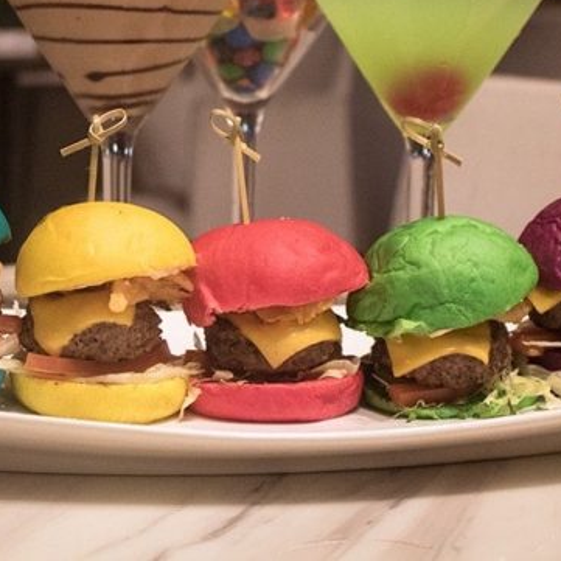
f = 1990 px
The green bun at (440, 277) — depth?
718mm
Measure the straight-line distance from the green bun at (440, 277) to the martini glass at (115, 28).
216mm
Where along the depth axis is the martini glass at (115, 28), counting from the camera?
870mm
